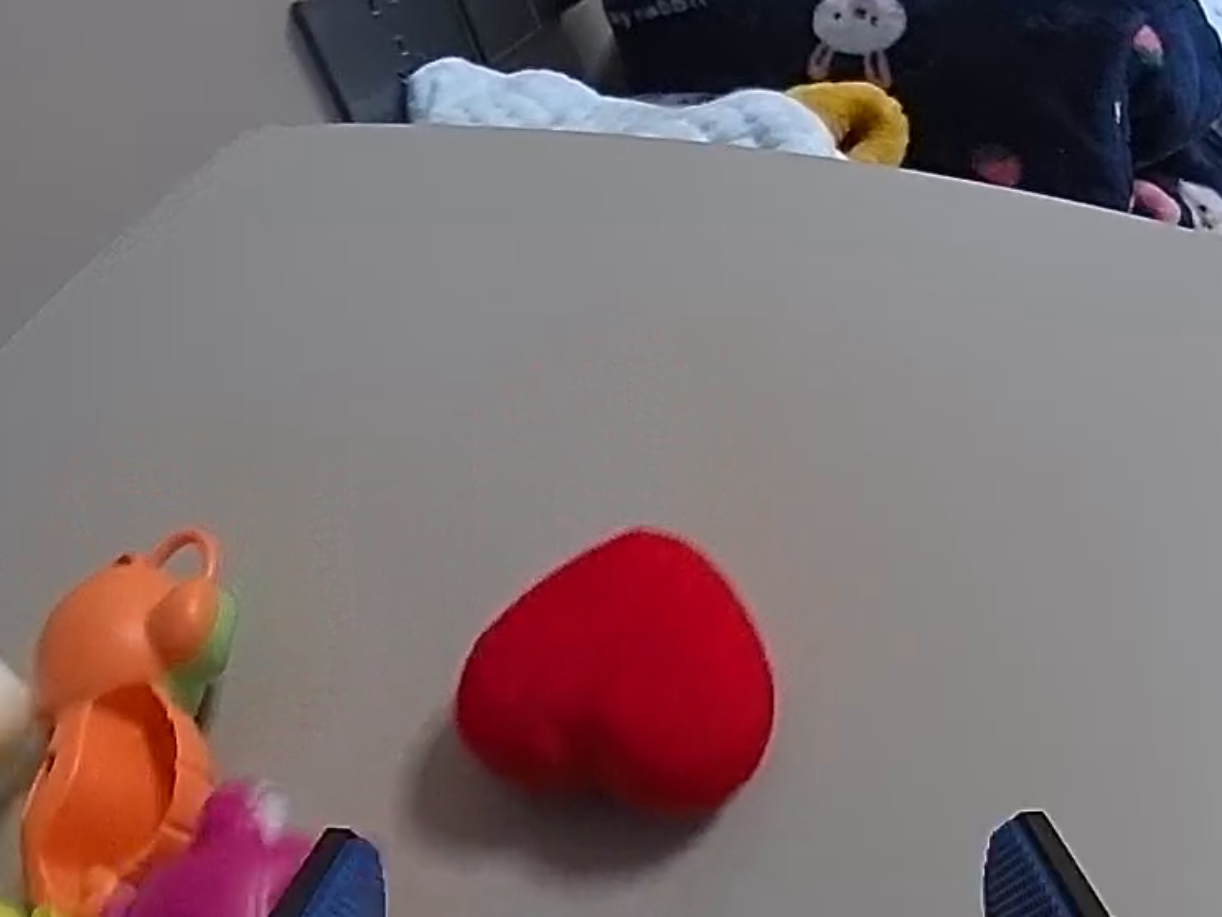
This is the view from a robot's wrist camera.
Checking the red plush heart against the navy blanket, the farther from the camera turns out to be the navy blanket.
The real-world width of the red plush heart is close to 0.044 metres.
